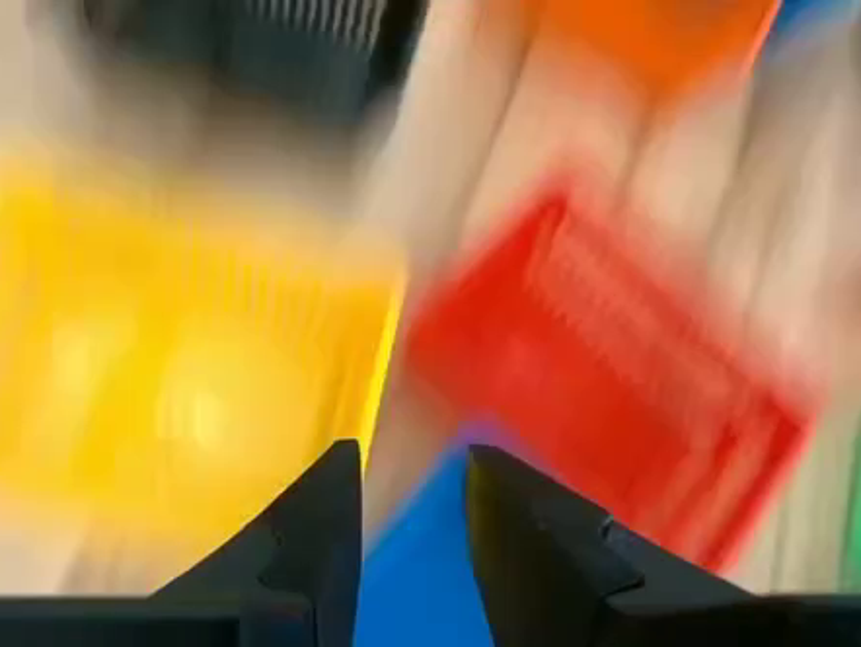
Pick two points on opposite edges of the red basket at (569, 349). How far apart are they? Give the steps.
True span ≈ 15.6 cm
Opposite edges: (468, 268), (773, 491)
Apparent span = √((773 − 468)² + (491 − 268)²) = 378 px
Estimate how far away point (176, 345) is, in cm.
25.7
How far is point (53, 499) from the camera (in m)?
0.213
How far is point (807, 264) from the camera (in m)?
0.341
